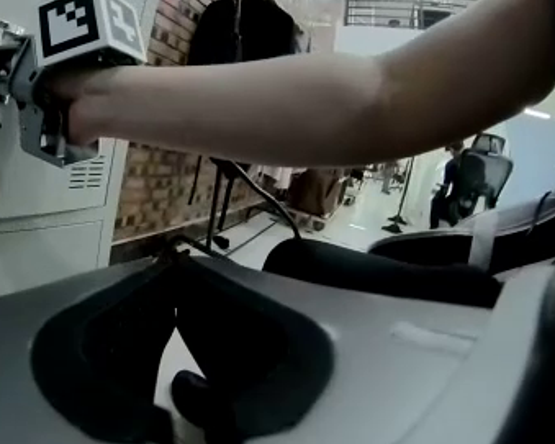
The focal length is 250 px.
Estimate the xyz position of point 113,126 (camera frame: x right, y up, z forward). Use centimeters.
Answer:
(-11.4, 6.4, 14.0)

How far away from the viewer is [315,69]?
150mm

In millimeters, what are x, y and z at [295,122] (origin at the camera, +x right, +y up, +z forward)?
(14, 63, 157)

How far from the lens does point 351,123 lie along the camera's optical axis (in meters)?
0.162

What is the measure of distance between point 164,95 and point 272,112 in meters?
0.074

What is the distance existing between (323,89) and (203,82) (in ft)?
0.262

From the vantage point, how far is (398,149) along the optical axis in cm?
17.9

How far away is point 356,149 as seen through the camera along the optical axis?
0.174 metres

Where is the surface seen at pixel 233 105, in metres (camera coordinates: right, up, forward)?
(-0.025, 0.074, 0.147)

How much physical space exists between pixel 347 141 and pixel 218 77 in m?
0.098

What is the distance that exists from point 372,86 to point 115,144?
389mm

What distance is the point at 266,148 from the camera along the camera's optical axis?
0.548 ft

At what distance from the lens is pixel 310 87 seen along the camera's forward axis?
150mm

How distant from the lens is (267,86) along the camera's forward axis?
0.147 m

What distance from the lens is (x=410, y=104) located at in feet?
0.507

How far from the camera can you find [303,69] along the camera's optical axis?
0.150 m
